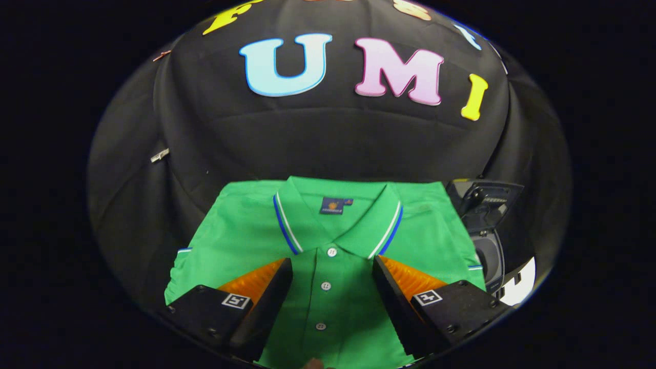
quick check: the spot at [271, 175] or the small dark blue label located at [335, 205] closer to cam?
Should be the small dark blue label located at [335, 205].

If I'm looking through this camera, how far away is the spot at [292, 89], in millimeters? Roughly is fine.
About 479 mm.

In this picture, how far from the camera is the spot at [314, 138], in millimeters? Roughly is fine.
It's 635 mm away.

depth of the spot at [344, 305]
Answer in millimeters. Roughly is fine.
About 115 mm from the camera.

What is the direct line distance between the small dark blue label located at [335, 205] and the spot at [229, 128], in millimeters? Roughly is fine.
630 mm or so.

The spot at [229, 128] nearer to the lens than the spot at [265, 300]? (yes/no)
No.

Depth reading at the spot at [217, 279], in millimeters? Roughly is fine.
Somewhere near 120 mm.

